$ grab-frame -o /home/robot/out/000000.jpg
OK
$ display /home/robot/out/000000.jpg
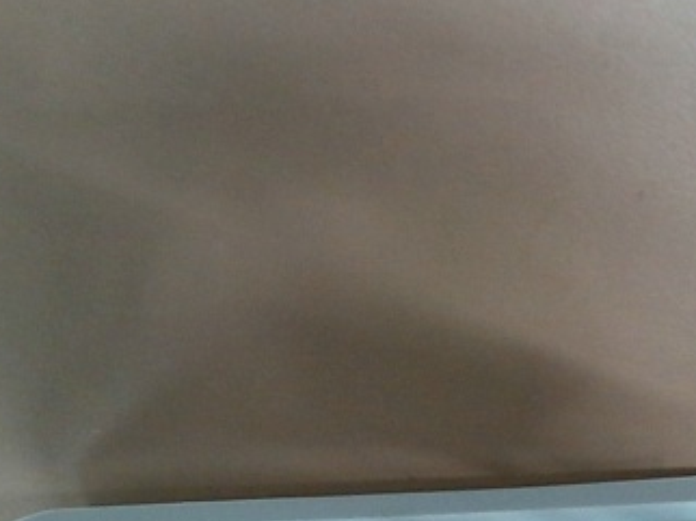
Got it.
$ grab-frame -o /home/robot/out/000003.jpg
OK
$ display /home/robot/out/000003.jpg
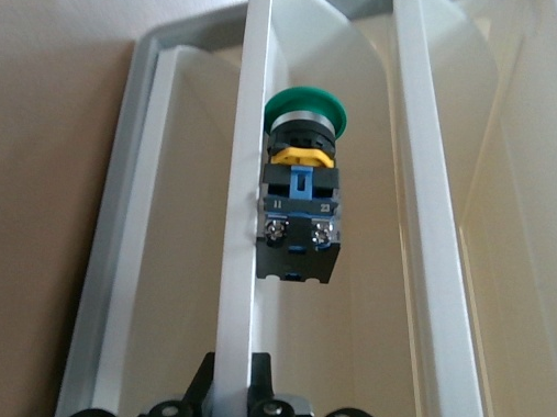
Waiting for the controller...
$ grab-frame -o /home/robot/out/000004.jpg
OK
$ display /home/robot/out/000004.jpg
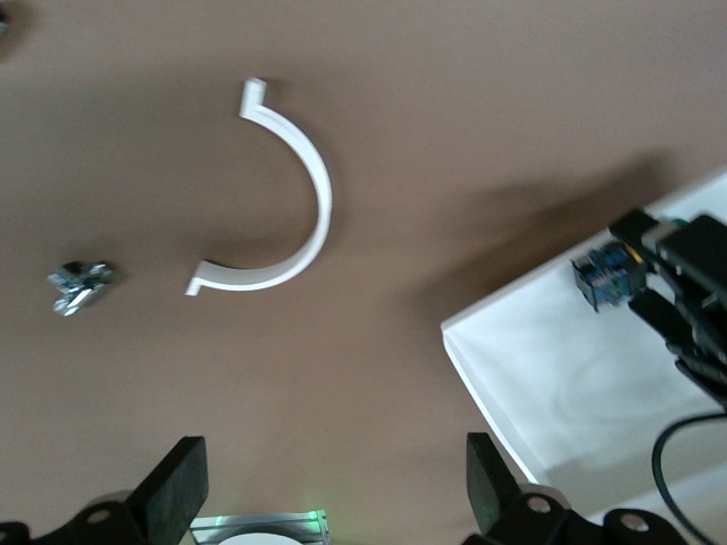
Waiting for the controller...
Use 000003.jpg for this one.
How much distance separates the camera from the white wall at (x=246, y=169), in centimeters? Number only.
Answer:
16.4
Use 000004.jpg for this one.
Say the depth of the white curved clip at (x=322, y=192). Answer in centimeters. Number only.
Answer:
34.5
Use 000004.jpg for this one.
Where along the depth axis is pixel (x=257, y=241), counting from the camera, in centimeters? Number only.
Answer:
38.7
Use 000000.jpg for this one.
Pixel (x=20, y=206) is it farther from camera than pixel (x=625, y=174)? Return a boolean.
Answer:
true
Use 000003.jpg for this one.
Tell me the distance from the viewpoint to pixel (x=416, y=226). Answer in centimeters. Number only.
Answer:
15.0
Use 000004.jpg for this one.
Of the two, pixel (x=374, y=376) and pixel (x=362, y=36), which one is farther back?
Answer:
pixel (x=374, y=376)
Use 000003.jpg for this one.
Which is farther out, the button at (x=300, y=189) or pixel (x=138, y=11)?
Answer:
pixel (x=138, y=11)
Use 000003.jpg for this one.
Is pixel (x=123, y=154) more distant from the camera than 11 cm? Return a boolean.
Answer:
true
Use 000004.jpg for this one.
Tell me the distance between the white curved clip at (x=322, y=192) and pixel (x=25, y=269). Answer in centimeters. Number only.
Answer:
28.4
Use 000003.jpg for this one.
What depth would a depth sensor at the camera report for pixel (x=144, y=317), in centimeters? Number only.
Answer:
18.4
